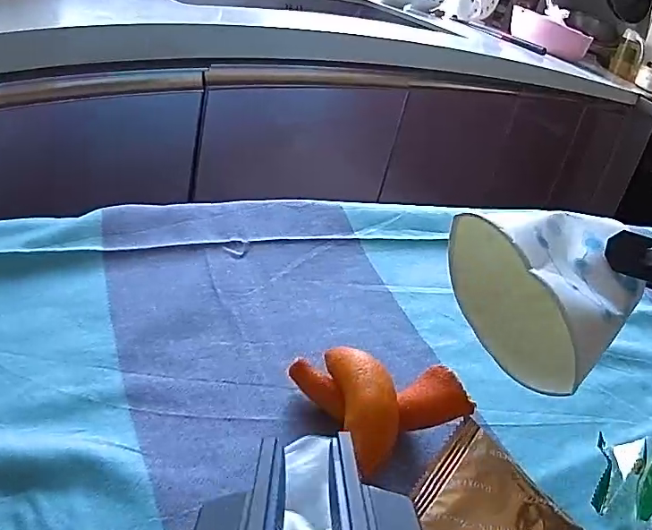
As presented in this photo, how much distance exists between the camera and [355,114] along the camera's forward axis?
2.471 ft

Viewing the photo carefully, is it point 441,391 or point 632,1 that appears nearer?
point 441,391

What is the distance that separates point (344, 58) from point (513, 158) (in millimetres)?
559

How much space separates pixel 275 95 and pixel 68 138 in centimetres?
25.6

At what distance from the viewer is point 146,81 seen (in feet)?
1.755

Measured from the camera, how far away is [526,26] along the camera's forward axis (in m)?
1.351

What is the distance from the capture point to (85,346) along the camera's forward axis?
0.245 m

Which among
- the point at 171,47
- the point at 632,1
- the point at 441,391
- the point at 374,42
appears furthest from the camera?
the point at 632,1

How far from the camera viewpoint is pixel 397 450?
24.1 centimetres

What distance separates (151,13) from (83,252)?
37.6 centimetres

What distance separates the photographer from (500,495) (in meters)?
0.214

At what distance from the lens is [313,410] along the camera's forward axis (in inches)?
9.80

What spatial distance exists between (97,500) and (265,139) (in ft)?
1.819

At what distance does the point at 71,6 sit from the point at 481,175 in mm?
795

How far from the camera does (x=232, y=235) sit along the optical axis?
13.56 inches

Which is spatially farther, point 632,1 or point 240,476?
point 632,1

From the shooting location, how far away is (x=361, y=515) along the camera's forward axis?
0.292 ft

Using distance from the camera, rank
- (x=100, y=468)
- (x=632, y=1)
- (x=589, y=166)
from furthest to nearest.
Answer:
(x=632, y=1) > (x=589, y=166) > (x=100, y=468)

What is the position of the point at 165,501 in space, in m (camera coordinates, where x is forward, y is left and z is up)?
(0.190, 0.061, -0.090)

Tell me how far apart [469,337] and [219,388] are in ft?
0.520

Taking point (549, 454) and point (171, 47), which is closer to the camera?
point (549, 454)

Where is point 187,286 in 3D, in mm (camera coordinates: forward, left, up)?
(300, 77, -11)

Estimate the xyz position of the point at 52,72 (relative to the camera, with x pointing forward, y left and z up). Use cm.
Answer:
(46.6, 26.2, 19.3)
